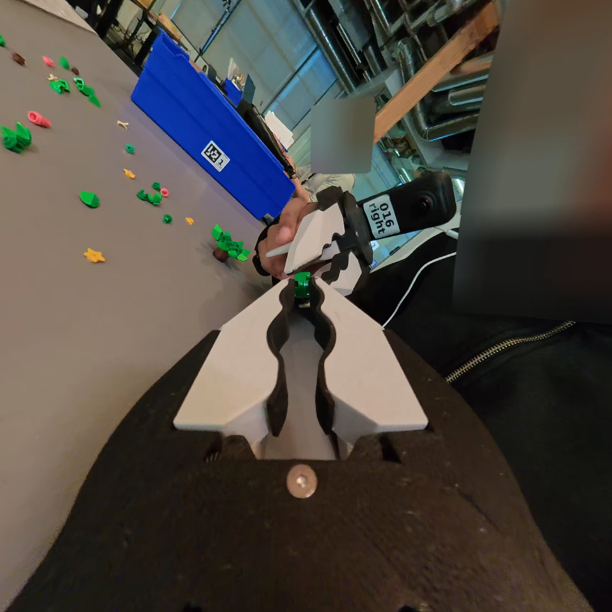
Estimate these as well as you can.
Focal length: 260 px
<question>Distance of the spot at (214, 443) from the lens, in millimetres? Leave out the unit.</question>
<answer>60</answer>
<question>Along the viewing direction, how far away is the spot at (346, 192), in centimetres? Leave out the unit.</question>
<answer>23.7</answer>
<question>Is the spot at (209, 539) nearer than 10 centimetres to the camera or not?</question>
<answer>Yep.</answer>
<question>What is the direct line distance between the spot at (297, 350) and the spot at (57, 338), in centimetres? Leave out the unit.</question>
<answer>20.8</answer>
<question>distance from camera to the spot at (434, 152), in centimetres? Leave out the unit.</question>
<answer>386.6</answer>
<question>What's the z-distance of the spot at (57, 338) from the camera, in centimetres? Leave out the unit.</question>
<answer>11.4</answer>
